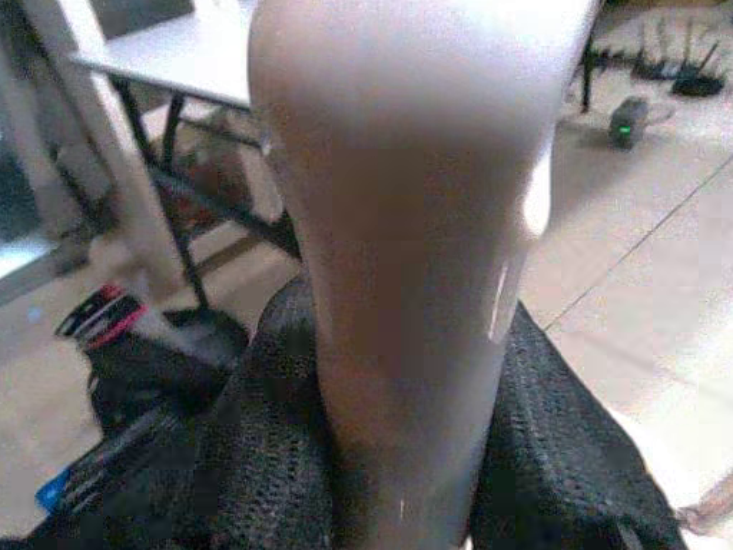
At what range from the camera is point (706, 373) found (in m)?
1.025

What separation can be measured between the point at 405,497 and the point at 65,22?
4.382ft

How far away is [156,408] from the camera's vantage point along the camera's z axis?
83.7 centimetres

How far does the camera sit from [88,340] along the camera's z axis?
2.902ft

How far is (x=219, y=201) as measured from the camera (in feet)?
2.870

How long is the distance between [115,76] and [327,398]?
86.4cm

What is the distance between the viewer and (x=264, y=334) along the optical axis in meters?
0.070

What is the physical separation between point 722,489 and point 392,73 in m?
0.404

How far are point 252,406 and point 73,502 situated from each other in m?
0.858

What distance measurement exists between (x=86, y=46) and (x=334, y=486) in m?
1.328

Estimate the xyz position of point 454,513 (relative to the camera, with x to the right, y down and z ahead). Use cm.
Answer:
(1.0, 2.8, 7.0)

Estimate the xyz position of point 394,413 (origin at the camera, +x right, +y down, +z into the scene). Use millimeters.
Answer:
(3, 14, 59)

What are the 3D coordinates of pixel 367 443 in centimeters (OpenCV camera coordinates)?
(0.0, 1.8, 6.2)

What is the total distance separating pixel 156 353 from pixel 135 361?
0.033 metres

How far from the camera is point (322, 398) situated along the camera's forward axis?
6.4cm

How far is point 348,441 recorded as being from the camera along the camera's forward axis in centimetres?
6.3

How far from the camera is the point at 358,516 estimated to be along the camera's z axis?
6.8 centimetres

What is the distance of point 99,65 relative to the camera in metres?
0.837
